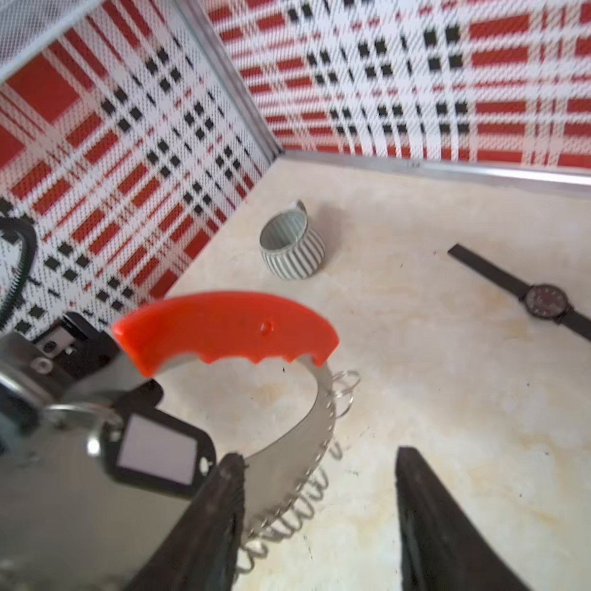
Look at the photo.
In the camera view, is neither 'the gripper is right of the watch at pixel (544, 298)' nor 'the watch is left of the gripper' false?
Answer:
no
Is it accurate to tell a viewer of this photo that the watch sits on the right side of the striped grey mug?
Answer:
yes
